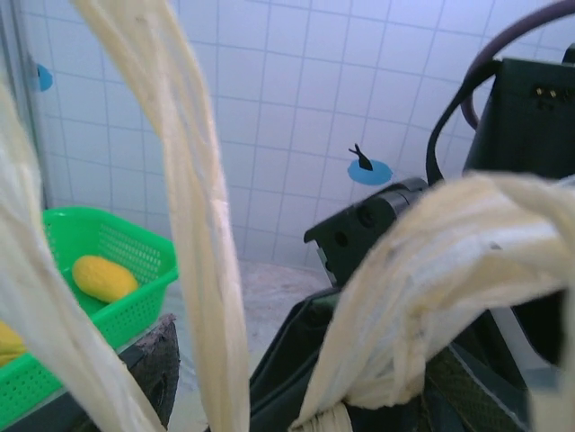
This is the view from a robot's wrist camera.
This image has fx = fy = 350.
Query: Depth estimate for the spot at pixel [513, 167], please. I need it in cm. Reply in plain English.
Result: Measured from the camera, the spot at pixel [513, 167] is 15.3 centimetres away.
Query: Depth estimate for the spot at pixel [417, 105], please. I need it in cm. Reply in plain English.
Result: Measured from the camera, the spot at pixel [417, 105] is 61.8 centimetres away.
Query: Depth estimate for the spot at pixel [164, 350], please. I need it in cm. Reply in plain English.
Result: Measured from the camera, the spot at pixel [164, 350] is 8.5 centimetres away.
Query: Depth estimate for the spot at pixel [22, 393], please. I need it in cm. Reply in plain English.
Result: Measured from the camera, the spot at pixel [22, 393] is 32.9 centimetres away.
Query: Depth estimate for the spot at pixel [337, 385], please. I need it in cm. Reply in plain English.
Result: Measured from the camera, the spot at pixel [337, 385] is 8.6 centimetres away.
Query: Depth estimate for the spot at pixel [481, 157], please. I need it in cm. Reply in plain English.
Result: Measured from the camera, the spot at pixel [481, 157] is 16.4 centimetres away.
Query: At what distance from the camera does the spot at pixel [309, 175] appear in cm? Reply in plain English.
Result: Looking through the camera, the spot at pixel [309, 175] is about 68.4 centimetres away.
